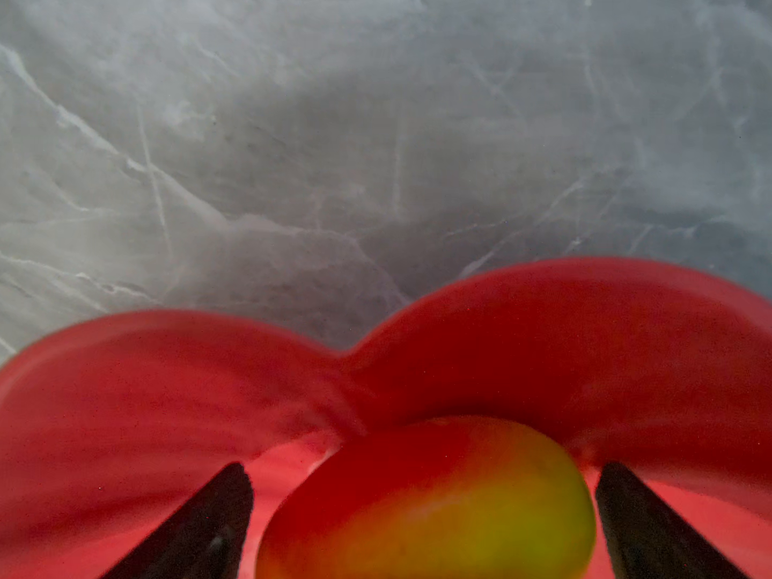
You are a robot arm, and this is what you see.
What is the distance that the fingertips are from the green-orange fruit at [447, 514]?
24 millimetres
